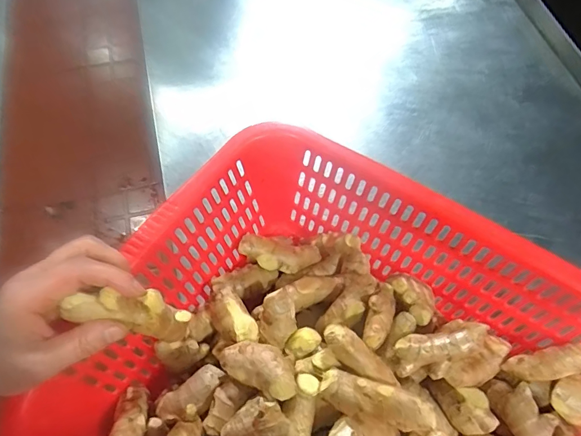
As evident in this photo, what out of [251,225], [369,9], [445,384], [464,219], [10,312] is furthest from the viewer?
[369,9]

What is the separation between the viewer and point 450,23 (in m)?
0.67

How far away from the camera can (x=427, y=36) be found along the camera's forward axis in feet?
2.13

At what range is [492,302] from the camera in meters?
0.39

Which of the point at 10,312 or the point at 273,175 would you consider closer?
the point at 10,312

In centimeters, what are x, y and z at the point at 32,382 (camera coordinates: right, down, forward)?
(-16.0, 10.2, 26.3)

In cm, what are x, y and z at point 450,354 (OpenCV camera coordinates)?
(13.5, 11.5, 35.9)

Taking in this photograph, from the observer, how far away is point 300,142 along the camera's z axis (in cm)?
38.7

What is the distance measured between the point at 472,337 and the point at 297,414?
160 mm

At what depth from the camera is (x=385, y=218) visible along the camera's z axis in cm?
39.1

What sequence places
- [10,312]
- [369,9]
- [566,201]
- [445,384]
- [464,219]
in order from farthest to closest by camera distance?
1. [369,9]
2. [566,201]
3. [445,384]
4. [464,219]
5. [10,312]

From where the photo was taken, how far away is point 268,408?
0.32m

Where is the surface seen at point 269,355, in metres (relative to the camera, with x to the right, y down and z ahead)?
(-0.017, 0.112, 0.345)

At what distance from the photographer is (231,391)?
1.178 feet

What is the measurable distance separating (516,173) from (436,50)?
22.6cm

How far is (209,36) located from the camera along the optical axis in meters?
0.63

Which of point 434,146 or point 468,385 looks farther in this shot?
point 434,146

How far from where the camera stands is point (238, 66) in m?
0.63

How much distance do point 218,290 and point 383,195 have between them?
0.569 feet

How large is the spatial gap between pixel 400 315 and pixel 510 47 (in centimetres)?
49.2

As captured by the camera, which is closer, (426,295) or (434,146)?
(426,295)

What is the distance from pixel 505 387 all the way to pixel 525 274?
111 millimetres

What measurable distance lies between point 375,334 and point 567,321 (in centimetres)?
16.1
